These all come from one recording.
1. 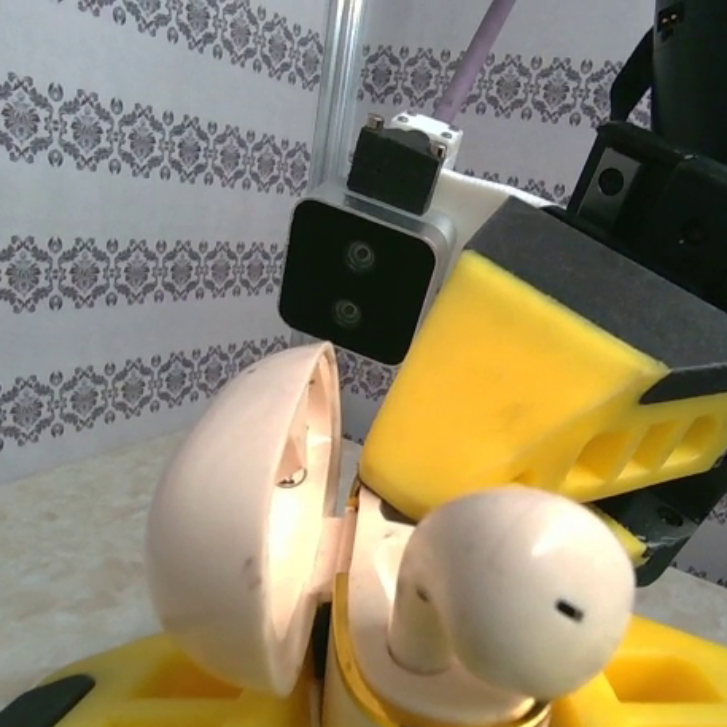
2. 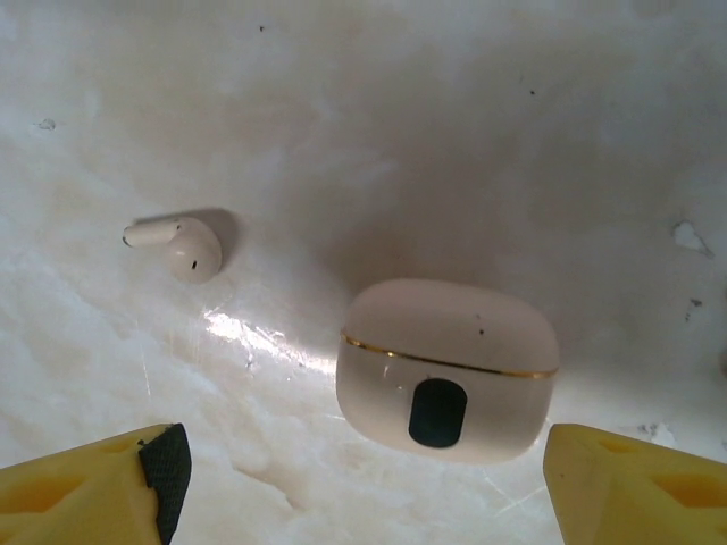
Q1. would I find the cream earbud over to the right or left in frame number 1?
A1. right

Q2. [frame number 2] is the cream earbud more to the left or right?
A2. left

